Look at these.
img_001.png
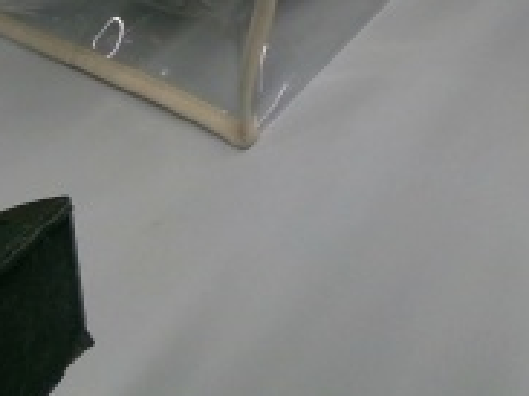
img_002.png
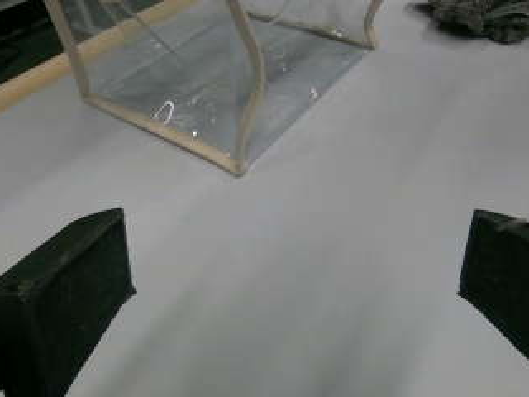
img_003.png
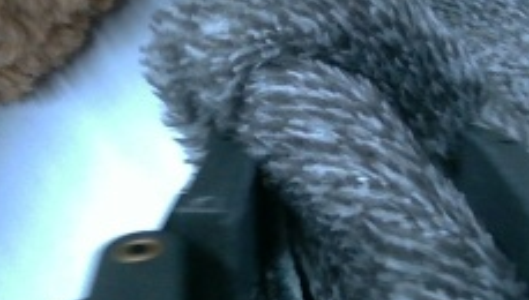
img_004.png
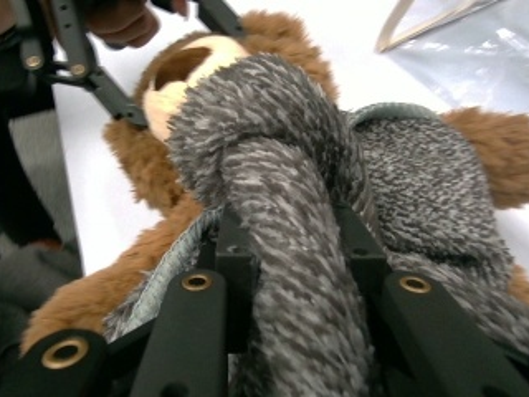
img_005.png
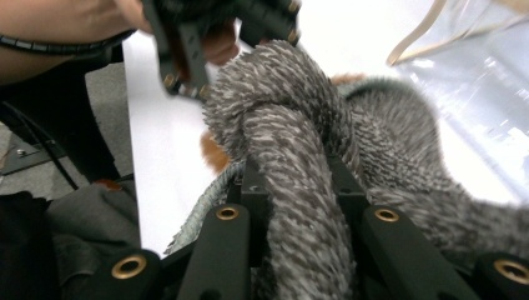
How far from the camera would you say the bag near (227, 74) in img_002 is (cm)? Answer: 38.5 centimeters
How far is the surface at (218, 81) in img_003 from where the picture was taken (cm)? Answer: 9.1 centimeters
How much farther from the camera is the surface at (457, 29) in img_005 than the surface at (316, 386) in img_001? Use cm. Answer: 12.6 centimeters
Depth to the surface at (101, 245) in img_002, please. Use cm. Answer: 7.2 centimeters
